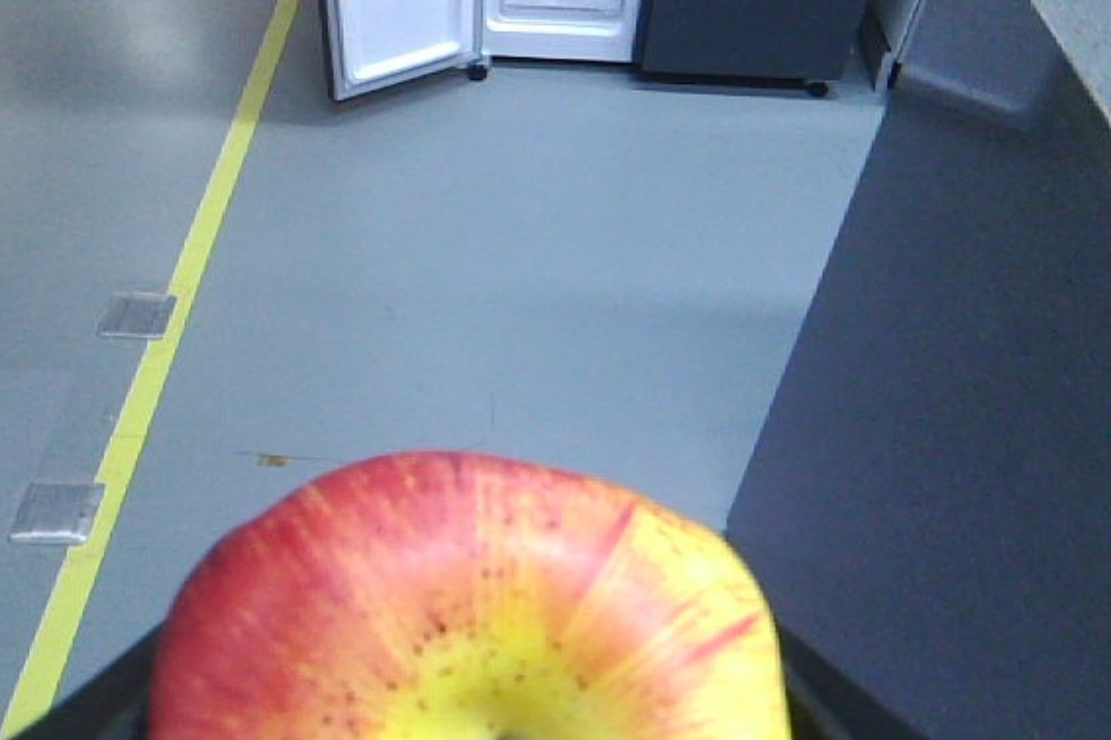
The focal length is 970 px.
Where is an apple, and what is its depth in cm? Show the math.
Location: (468, 691)
Opposite edges: (152, 696), (784, 696)
Size in pixels = 784 - 152 = 632 px
Real size ≈ 5.8 cm
Distance = focal length · real size / size in pixels = 970 · 5.8 / 632 = 8.9 cm
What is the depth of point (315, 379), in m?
1.69
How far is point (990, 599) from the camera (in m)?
0.72
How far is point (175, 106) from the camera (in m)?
2.23
